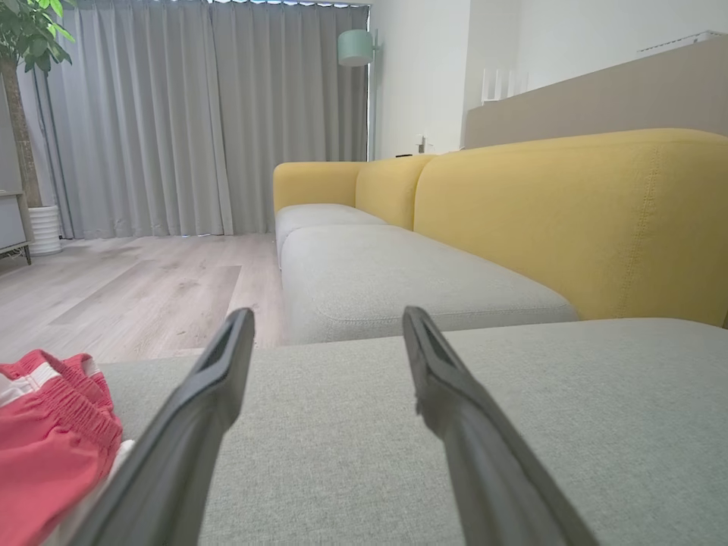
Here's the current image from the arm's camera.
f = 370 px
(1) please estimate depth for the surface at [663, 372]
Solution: approx. 0.418 metres
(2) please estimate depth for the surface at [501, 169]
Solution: approx. 1.140 metres
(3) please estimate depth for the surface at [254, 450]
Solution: approx. 0.273 metres
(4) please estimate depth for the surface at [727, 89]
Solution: approx. 0.838 metres
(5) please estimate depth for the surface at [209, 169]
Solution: approx. 3.394 metres
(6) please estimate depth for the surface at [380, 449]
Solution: approx. 0.281 metres
